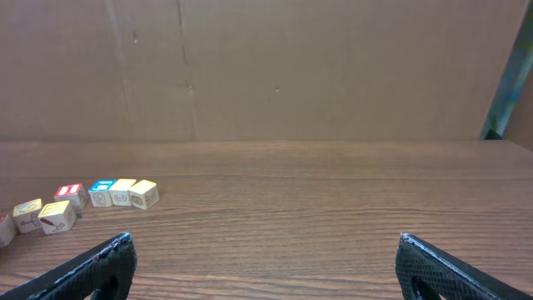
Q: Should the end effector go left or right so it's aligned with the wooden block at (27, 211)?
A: Left.
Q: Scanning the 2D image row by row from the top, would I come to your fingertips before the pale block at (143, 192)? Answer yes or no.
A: No.
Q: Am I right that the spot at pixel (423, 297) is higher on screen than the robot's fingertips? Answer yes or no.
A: No.
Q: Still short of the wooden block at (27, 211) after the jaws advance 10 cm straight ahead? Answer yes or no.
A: Yes.
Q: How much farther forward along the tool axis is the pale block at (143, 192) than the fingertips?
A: 26 cm.
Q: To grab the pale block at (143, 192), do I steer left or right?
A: Left.
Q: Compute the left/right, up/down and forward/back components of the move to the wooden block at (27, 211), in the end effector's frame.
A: 32 cm to the left; 15 cm down; 22 cm forward.
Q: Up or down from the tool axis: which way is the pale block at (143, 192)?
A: Down.
